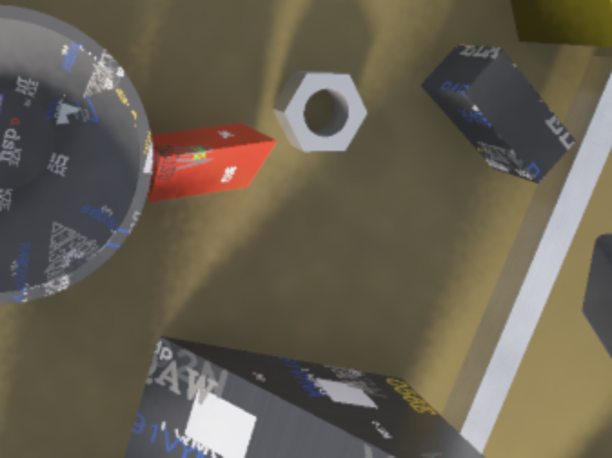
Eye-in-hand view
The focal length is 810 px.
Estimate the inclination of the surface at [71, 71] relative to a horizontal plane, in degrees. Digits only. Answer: 59
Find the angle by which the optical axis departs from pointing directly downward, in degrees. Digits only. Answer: 25
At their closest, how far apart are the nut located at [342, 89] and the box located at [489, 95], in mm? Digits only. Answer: 34
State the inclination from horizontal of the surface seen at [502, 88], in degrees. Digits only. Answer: 0
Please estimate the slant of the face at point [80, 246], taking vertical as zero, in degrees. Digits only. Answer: 20
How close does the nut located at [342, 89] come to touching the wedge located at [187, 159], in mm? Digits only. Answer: 15
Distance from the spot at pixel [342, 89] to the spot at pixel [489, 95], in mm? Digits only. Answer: 61
